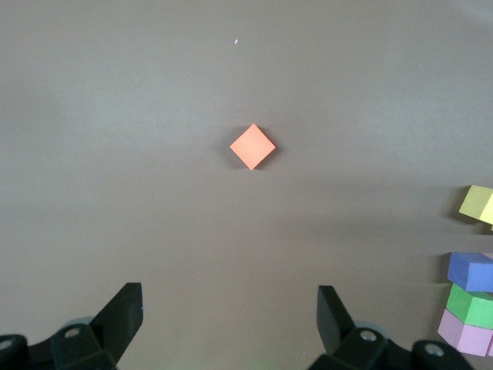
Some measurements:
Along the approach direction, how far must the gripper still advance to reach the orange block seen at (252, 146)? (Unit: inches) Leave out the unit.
15.7
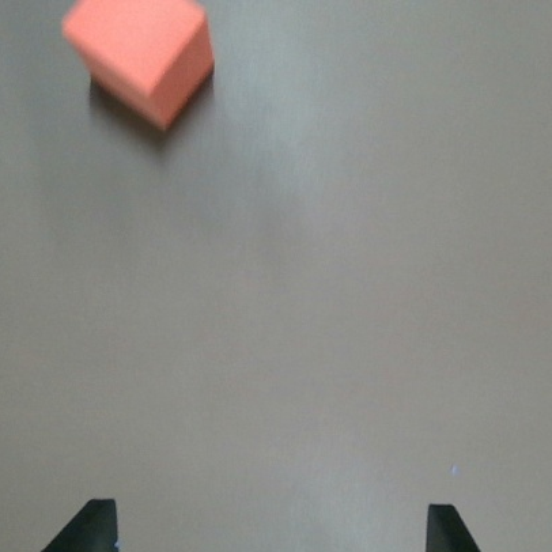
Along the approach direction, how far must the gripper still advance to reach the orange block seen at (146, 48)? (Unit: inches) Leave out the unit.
6.5
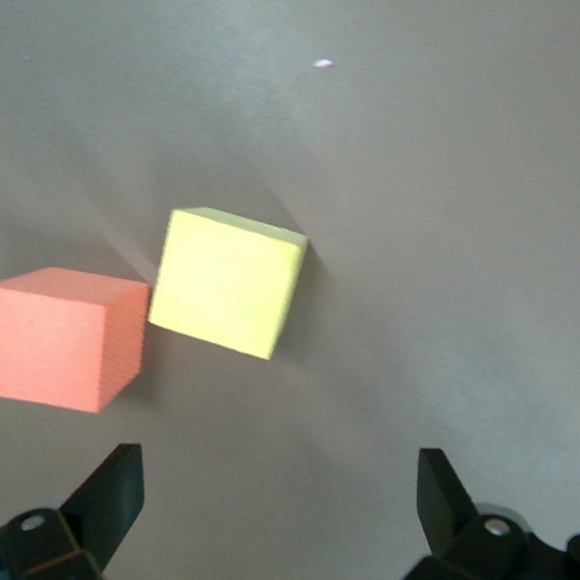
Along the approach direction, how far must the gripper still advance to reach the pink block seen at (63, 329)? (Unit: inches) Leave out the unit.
3.0
